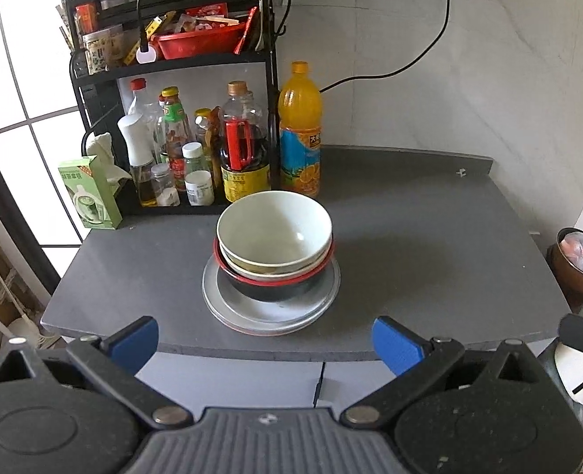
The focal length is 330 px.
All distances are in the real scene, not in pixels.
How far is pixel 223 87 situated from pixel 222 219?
0.398 m

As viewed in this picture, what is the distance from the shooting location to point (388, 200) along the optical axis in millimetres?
695

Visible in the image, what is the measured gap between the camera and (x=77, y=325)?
0.449 meters

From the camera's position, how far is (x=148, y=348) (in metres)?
0.113

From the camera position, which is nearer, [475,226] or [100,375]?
[100,375]

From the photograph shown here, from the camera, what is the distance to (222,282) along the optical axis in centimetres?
45.6

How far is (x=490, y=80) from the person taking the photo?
0.636 meters

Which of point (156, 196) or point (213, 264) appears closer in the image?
point (213, 264)

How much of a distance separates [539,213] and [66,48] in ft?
5.019

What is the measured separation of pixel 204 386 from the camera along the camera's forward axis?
20.08 inches

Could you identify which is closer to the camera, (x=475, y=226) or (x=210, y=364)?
(x=210, y=364)

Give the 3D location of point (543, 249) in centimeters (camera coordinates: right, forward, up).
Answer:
(99.5, 100.7, -4.6)

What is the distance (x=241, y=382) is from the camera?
50.8 cm

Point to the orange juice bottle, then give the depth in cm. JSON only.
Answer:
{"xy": [300, 132], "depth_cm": 57.5}

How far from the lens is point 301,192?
660 millimetres

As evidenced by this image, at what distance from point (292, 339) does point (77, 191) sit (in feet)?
1.683

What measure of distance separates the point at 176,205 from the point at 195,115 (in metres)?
0.195

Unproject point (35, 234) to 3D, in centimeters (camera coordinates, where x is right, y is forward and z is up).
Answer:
(-101.1, 101.0, 1.2)
